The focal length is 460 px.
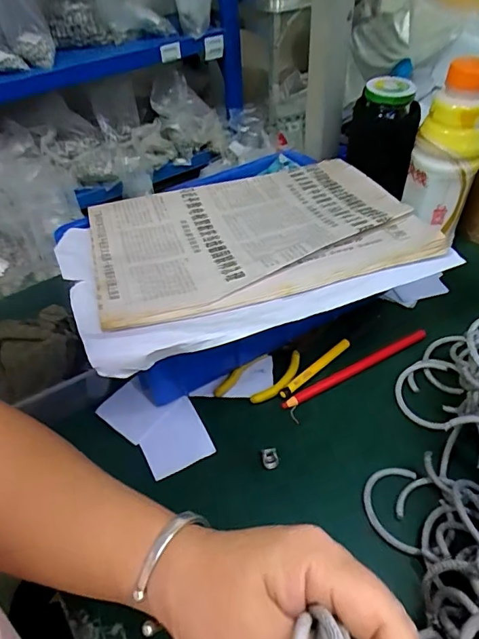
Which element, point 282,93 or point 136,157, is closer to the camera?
point 282,93

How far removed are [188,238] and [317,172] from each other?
16.4 centimetres

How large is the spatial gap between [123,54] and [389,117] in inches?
81.96

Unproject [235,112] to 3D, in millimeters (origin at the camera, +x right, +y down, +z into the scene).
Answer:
(-16, -901, 2017)

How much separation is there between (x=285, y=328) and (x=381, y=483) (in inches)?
6.09

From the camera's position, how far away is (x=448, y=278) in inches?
19.84

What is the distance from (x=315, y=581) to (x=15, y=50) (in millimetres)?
2661

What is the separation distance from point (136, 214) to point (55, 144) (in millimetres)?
2073

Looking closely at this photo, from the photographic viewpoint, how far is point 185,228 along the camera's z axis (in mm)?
426

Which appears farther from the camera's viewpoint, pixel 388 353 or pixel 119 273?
pixel 388 353

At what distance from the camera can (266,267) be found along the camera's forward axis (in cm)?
36.0

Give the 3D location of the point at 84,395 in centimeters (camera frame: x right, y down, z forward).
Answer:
(-13.4, 6.6, 40.2)

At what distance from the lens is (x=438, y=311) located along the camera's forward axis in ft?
1.57

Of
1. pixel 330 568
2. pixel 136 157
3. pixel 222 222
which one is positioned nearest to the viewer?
pixel 330 568

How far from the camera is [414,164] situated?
47.5 cm

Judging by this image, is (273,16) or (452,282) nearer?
(452,282)

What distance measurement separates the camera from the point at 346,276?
35.5 cm

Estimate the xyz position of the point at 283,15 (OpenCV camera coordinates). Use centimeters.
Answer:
(15.3, -106.0, 161.9)

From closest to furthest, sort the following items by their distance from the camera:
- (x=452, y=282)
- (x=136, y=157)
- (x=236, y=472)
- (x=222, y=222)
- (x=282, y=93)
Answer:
(x=236, y=472), (x=222, y=222), (x=452, y=282), (x=282, y=93), (x=136, y=157)

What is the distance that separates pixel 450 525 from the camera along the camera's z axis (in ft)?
1.04

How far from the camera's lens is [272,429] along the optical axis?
1.271 ft

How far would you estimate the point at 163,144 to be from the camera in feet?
7.28

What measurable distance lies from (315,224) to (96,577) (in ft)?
1.02
